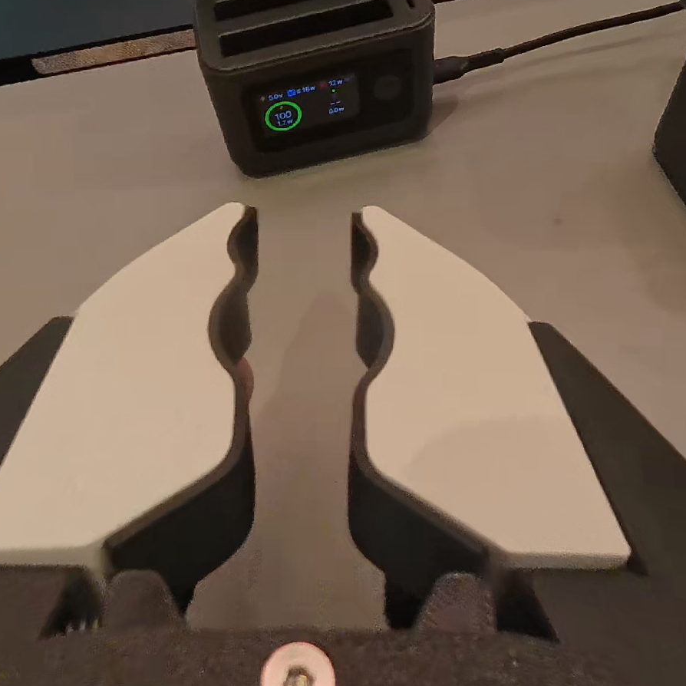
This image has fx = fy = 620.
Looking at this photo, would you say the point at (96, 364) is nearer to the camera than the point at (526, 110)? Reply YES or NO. YES
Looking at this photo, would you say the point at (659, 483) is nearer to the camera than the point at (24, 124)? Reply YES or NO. YES
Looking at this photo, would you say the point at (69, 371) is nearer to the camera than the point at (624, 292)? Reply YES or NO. YES
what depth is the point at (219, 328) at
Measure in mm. 93 mm
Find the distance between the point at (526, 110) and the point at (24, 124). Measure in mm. 206 mm
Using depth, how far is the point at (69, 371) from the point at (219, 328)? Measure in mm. 22 mm
